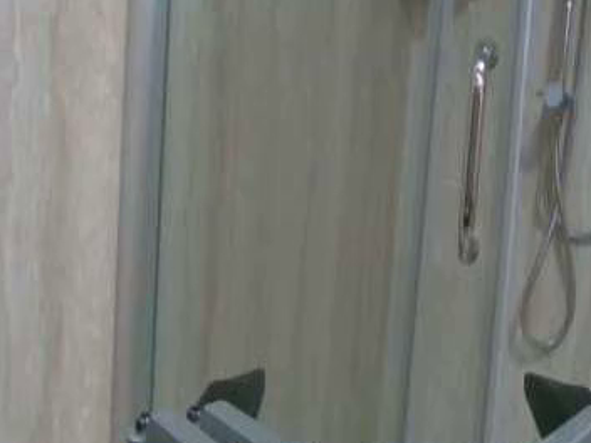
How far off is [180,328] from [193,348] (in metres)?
0.030

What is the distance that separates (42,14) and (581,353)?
1.165 meters

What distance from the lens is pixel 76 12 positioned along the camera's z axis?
69.1cm

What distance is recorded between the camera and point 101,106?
72.9 centimetres

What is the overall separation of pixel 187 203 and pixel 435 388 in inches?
15.76

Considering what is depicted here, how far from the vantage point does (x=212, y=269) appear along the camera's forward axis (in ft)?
2.704

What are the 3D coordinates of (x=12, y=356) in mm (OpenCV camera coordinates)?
(-324, 117, 690)

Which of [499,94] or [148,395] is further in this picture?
[148,395]

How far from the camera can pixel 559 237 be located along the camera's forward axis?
1215 millimetres

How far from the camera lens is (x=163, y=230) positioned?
2.707ft

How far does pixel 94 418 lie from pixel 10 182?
26.4 centimetres

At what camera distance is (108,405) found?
0.793 metres

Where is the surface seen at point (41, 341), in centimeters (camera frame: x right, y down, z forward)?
(-30.3, 10.8, 71.3)

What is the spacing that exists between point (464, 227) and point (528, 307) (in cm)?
76.8

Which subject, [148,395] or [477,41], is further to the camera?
[148,395]

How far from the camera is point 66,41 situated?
687 mm

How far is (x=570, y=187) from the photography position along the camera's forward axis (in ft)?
3.924

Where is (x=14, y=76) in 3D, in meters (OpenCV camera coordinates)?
(-0.307, -0.121, 0.650)

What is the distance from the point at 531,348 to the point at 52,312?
1.031 meters

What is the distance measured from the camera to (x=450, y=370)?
637 millimetres
